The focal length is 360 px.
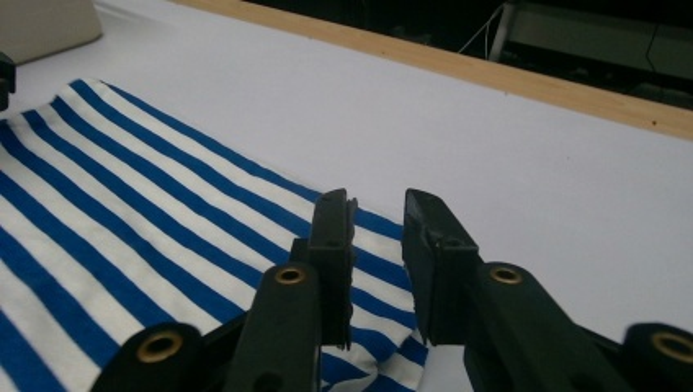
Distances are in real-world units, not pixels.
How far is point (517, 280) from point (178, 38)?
0.402 meters

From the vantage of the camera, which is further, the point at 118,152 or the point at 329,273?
the point at 118,152

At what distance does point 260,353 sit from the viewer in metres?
0.051

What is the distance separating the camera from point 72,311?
0.138 meters

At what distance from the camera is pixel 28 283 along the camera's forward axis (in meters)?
0.145

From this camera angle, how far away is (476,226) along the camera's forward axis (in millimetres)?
193

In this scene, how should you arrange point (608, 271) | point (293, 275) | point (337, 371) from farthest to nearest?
point (608, 271) > point (337, 371) > point (293, 275)

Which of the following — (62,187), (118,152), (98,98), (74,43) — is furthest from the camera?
(74,43)

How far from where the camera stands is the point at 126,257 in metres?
0.162

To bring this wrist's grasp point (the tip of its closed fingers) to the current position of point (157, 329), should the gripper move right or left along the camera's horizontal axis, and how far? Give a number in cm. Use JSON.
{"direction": "left", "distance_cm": 4.0}

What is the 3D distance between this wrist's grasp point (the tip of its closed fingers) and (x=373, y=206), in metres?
0.089

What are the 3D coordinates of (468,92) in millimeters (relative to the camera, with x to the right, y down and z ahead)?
(102, -86, 296)

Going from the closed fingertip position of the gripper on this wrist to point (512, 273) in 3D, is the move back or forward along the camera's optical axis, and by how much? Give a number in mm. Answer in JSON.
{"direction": "back", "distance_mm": 43}

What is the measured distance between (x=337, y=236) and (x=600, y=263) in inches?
6.49

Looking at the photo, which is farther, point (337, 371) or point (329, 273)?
point (337, 371)

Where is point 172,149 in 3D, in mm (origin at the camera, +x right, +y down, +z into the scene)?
(-110, -29, 224)

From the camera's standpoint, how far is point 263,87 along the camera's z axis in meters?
0.294

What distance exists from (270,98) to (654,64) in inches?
61.52

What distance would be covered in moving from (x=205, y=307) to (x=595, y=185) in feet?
0.757

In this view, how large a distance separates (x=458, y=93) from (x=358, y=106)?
0.087 metres

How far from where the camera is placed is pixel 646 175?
226 mm

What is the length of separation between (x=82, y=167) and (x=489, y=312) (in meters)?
0.238

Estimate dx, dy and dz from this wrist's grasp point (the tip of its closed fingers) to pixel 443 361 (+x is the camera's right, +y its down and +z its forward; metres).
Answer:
(0.030, 0.060, 0.030)

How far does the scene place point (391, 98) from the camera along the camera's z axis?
286mm

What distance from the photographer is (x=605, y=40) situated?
128.5 centimetres

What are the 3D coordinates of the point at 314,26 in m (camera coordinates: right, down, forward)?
(-0.039, -0.211, 0.442)

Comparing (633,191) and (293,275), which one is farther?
(633,191)
